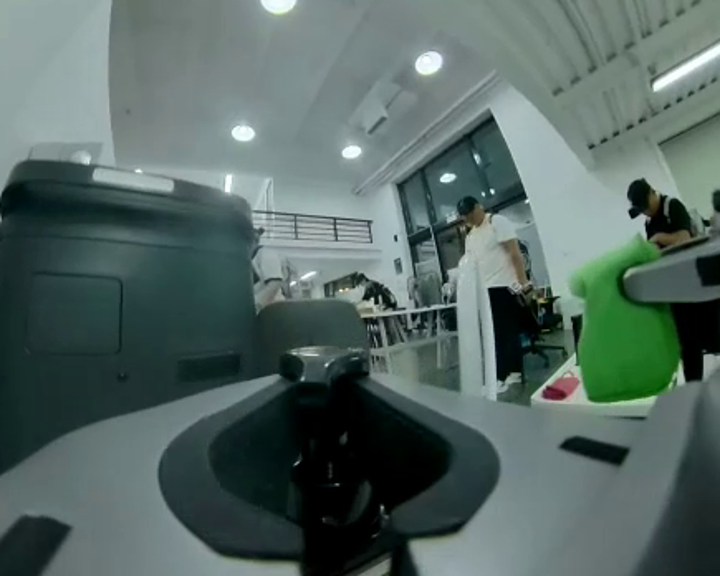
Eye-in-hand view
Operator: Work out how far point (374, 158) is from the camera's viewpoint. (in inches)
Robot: 232.9 in
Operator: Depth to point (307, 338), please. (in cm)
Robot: 69.3 cm
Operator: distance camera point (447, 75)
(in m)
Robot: 3.677 m
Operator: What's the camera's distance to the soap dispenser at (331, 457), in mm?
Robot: 104 mm
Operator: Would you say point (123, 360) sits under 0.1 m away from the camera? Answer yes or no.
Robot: no
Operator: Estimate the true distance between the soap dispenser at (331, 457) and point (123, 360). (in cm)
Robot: 37.5 cm
